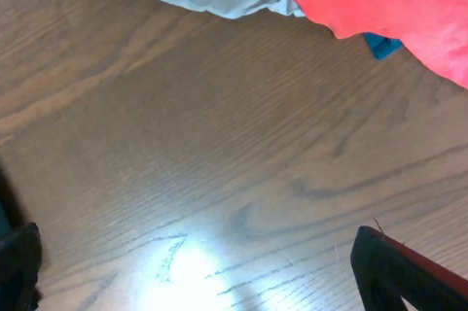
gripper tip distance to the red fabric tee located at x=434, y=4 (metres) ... 0.295
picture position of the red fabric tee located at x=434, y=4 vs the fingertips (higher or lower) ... higher
